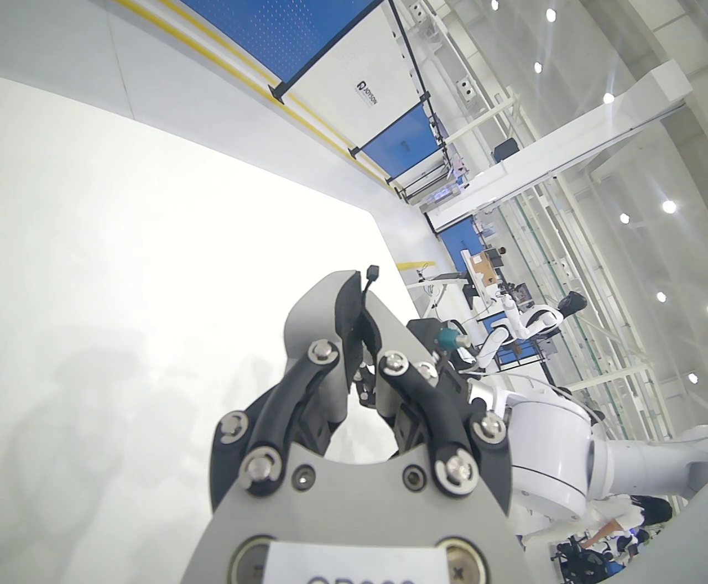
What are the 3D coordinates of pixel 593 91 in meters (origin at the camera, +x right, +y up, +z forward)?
(3.427, 2.961, 3.530)

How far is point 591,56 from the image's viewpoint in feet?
10.924

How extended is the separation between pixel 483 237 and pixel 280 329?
6.092 m

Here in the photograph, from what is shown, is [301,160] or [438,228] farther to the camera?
[438,228]

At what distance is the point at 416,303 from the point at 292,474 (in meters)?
3.231

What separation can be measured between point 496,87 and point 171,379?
20.339ft

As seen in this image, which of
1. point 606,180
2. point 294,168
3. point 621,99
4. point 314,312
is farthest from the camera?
point 606,180

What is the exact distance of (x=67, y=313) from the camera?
0.183 metres

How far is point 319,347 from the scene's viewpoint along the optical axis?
0.086 metres

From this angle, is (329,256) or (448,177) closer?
(329,256)

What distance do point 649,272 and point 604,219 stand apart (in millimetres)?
1161

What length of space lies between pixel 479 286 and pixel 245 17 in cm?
254.5

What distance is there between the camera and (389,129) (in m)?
3.328

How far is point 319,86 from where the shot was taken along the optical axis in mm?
2335

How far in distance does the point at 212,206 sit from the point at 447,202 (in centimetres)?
547.0

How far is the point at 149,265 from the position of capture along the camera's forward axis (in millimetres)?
248

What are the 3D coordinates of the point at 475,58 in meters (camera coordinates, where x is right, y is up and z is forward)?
(2.004, 4.118, 4.407)

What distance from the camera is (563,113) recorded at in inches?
160.75

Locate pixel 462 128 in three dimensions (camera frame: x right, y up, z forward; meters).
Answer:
(1.845, 3.002, 4.738)

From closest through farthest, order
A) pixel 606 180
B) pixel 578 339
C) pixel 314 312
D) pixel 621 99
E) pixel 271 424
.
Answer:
pixel 271 424, pixel 314 312, pixel 621 99, pixel 606 180, pixel 578 339

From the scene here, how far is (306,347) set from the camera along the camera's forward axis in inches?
3.63

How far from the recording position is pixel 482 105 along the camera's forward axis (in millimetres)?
4521

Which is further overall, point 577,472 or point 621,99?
point 621,99
